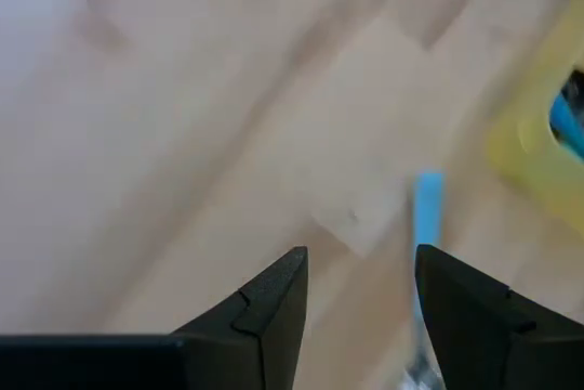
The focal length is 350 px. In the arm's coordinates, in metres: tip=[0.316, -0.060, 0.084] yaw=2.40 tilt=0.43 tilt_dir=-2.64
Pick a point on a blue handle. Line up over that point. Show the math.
Blue handle: pixel (427, 211)
Going straight down, the gripper lands at: (325, 240)
Offset right in the picture ≈ 0.059 m
Offset up in the picture ≈ 0.017 m
Picture right, in the arm's axes = (cos(yaw), sin(yaw)) = (cos(2.40), sin(2.40)) = (-0.737, 0.675)
Picture up, in the arm's axes = (-sin(yaw), cos(yaw)) = (-0.675, -0.737)
Move = offset right × picture right + offset up × picture up = 0.059 × (-0.737, 0.675) + 0.017 × (-0.675, -0.737) = (-0.055, 0.027) m
Goal = tip + move = (0.316, -0.060) + (-0.055, 0.027) = (0.261, -0.033) m
Distance to move = √((-0.055)² + 0.027²) = 0.061 m
Lined up to begin with (within 0.02 m)? 0.061 ≥ 0.02, so no
